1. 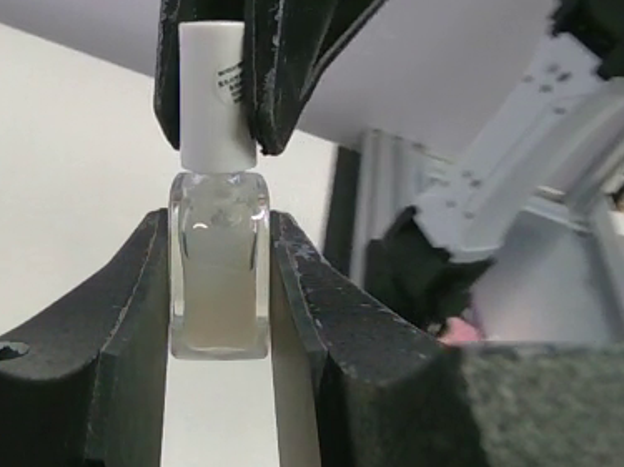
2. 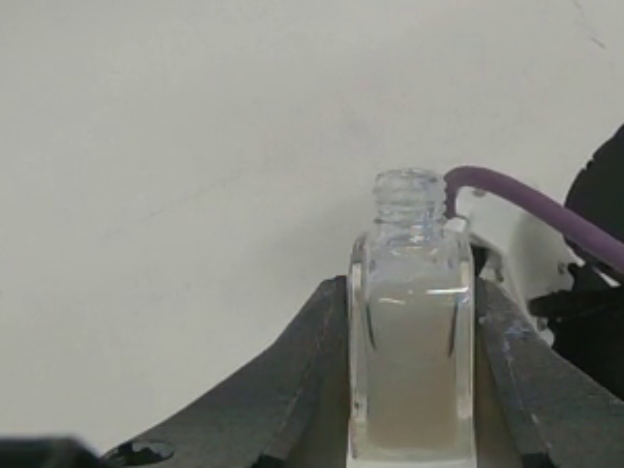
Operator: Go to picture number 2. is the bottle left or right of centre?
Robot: Right.
